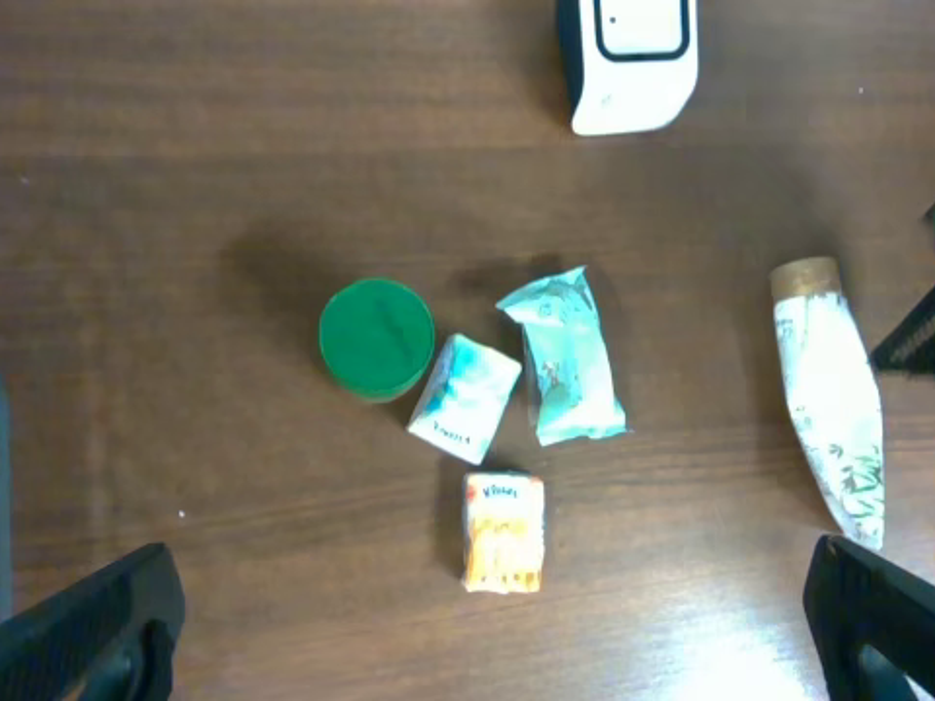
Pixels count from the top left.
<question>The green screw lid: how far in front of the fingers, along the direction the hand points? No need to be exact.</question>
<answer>In the pointing direction, the distance still to close between the jaws and the green screw lid is 26 centimetres.</answer>
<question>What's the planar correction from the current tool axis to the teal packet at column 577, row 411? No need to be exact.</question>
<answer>To center the teal packet at column 577, row 411 on the tool axis, the gripper moves 5 centimetres to the right and 14 centimetres down.</answer>
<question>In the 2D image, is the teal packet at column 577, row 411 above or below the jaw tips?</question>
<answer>The teal packet at column 577, row 411 appears above the jaw tips in the 2D image.</answer>
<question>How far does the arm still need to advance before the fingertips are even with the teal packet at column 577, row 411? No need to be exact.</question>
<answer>Along the gripper's pointing direction, the teal packet lies ahead of the fingertips by 28 centimetres.</answer>
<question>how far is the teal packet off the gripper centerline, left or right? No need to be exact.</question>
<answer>The arm's lateral step to align the jaws with the teal packet is 5 centimetres to the right.</answer>
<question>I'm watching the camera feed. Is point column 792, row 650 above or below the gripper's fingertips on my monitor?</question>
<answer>Point column 792, row 650 appears below the gripper's fingertips in the image.</answer>
